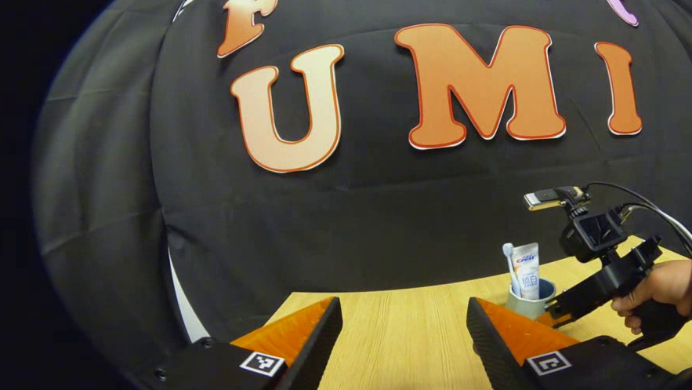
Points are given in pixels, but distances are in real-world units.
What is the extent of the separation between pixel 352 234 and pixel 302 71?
0.475 metres

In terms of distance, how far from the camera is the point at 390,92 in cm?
49.9

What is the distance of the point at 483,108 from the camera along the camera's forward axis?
1.484ft

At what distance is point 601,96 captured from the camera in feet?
1.116

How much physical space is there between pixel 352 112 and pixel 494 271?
602mm

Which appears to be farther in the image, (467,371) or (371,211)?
(371,211)

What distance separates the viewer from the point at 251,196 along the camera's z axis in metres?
0.668

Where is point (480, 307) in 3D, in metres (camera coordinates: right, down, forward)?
(0.076, 0.078, 0.120)

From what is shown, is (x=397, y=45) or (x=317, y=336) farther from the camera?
(x=397, y=45)

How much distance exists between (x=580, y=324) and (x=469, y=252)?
36.4cm

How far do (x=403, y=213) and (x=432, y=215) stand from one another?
0.072 m

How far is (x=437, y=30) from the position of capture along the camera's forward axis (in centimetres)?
42.3

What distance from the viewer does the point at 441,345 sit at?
40.0cm

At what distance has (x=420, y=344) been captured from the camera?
42.1 centimetres

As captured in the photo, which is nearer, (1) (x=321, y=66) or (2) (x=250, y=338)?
(2) (x=250, y=338)

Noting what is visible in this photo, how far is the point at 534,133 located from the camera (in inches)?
17.16

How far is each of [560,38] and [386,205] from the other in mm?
684

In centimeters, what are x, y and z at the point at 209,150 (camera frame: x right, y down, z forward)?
(-41.8, -14.4, 66.7)

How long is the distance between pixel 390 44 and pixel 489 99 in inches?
10.39

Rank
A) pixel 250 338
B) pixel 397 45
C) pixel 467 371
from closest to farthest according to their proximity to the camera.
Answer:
pixel 250 338 < pixel 467 371 < pixel 397 45

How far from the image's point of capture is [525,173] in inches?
18.80

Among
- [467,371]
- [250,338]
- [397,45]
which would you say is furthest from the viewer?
[397,45]

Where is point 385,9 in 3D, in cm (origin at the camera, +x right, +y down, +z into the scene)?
(5.9, -50.3, 44.1)
